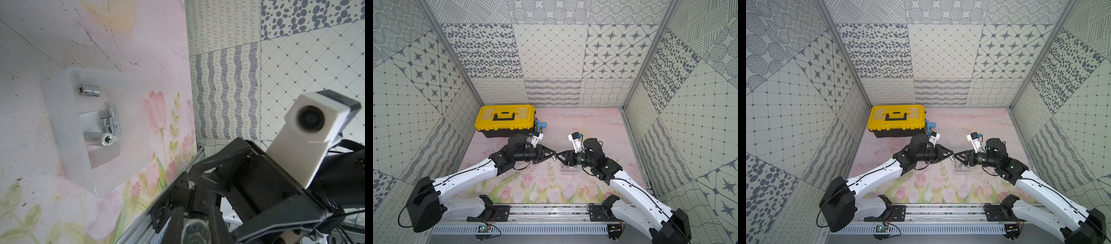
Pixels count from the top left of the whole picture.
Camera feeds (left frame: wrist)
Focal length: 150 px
Report the depth value at the storage box at [63, 130].
1: 712 millimeters 2: 364 millimeters 3: 186 millimeters 4: 1393 millimeters
3
I'm trying to aim at the storage box at [63, 130] — tell me the sideways and up/down shift.
1: right 163 millimeters, up 4 millimeters 2: left 163 millimeters, up 4 millimeters
2
Tell me how far the end effector's fingertips are from the long chrome socket at [196, 242].
1: 28 millimeters 2: 59 millimeters 3: 273 millimeters 4: 127 millimeters
1
